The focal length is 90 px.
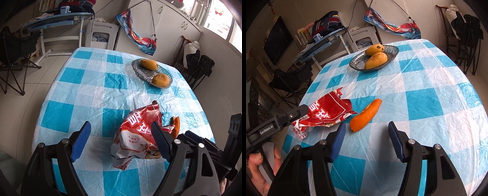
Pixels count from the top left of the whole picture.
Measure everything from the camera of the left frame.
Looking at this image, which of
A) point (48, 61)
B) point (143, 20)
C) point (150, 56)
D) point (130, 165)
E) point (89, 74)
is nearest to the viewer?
point (130, 165)

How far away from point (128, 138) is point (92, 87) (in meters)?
0.136

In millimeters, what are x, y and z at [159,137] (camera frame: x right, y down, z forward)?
(41, 42, 86)

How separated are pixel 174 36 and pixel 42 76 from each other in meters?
1.671

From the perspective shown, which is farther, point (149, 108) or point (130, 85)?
point (130, 85)

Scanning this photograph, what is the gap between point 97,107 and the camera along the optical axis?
0.551 feet

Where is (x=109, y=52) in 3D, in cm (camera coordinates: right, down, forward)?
(-3.9, -16.7, 31.7)

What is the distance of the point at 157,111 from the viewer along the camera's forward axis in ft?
0.513

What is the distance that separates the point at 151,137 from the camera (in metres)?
0.112

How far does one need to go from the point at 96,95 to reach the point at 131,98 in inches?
2.95

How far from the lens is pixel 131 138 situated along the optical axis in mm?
102

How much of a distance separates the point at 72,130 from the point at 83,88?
0.092 m

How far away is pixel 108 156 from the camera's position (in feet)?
0.386

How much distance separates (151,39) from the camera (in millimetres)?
919

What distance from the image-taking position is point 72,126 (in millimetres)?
132

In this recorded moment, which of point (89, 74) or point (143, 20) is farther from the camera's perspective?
point (143, 20)

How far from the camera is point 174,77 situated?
34.1cm
